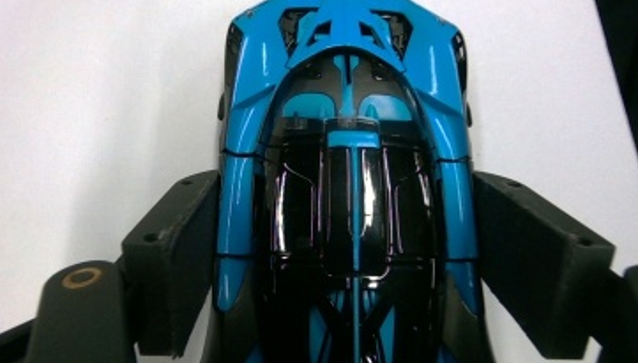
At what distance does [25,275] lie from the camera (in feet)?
0.365

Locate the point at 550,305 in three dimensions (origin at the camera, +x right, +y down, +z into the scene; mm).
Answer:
(41, 22, 68)

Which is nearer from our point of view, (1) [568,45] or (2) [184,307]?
(2) [184,307]

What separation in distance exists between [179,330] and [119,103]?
3.42 inches

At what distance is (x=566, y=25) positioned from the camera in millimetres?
137

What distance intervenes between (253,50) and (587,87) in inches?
4.51

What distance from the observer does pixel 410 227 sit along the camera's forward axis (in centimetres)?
7.9

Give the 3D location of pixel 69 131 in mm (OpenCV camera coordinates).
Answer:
(-81, -16, 122)

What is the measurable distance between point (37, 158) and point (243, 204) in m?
0.083

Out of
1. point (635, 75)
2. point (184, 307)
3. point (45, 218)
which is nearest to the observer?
point (184, 307)

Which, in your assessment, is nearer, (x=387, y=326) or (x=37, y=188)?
(x=387, y=326)

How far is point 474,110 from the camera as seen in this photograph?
128 mm

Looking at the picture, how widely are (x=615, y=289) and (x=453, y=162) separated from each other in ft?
0.117

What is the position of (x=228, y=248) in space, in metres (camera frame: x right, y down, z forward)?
(-0.019, 0.014, 0.080)

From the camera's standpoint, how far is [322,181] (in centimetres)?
7.9

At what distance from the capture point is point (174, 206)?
0.074 metres

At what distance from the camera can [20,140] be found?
12.1 cm

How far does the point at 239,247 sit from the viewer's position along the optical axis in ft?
0.264

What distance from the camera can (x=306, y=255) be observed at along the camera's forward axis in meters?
0.076

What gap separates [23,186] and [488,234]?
134mm

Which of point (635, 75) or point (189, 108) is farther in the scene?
point (635, 75)

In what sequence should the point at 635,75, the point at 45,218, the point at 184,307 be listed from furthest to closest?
1. the point at 635,75
2. the point at 45,218
3. the point at 184,307

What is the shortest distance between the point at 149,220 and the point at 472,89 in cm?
11.0
